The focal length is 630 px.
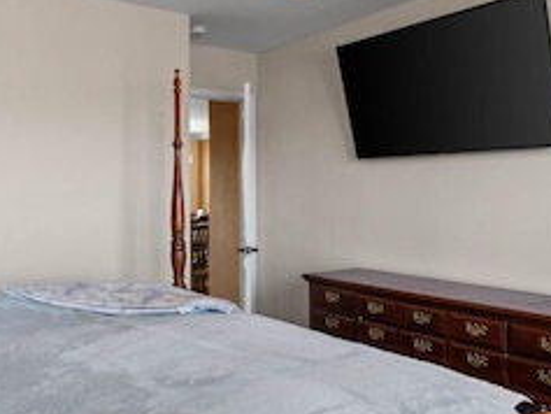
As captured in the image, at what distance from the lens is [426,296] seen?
326 centimetres

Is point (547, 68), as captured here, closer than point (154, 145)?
Yes

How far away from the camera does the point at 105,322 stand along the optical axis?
2181 millimetres

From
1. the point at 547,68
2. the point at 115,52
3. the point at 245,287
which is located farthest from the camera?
the point at 245,287

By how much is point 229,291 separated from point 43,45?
105 inches

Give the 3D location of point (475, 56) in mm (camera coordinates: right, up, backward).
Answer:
(1024, 790, -3423)

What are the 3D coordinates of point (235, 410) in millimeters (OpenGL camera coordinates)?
(-85, -402, -1263)

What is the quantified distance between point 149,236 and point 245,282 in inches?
45.8

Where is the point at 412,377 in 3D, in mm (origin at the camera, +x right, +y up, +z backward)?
(301, -385, -1482)

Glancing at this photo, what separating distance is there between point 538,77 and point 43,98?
8.57 feet

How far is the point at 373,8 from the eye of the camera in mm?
4000

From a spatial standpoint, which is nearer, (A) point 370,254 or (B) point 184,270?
(B) point 184,270

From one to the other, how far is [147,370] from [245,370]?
25 cm

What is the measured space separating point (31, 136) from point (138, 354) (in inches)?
84.1

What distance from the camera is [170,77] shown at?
4048 mm

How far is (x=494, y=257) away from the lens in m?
3.52

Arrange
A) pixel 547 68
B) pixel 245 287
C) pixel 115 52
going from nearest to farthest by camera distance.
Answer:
1. pixel 547 68
2. pixel 115 52
3. pixel 245 287

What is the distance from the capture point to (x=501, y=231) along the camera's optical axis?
3.49 meters

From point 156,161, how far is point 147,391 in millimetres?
2702

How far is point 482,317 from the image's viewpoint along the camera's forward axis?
304 cm

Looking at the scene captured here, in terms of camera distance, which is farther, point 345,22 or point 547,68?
point 345,22

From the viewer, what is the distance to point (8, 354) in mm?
1746

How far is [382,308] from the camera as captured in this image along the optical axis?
138 inches
